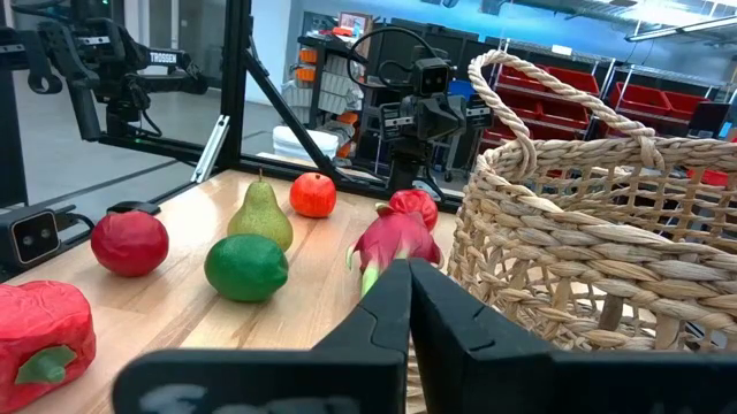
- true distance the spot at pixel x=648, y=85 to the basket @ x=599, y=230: 206.6 in
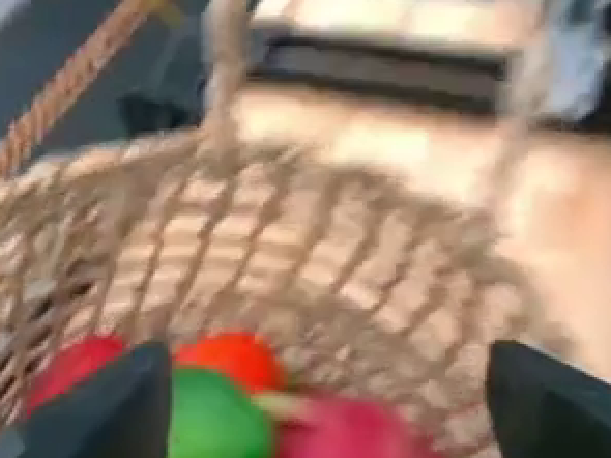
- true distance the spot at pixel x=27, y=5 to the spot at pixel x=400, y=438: 102.9 in
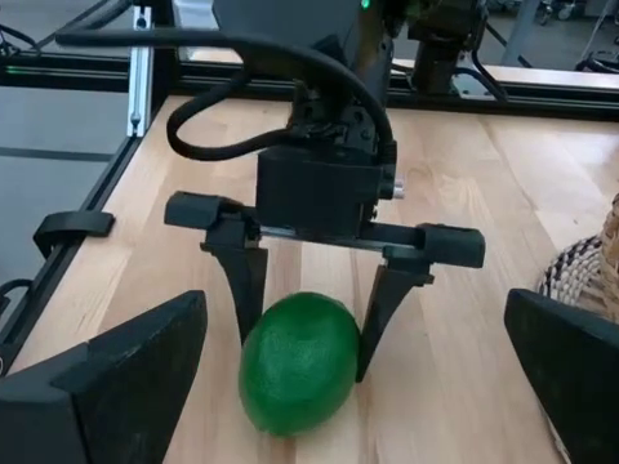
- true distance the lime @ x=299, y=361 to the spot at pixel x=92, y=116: 89.0 in
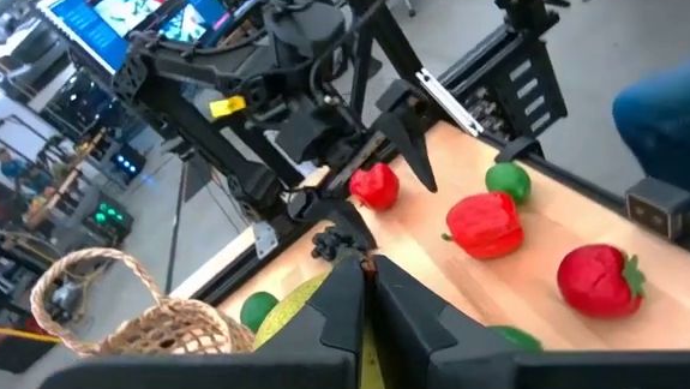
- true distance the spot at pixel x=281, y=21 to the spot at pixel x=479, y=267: 14.1 in
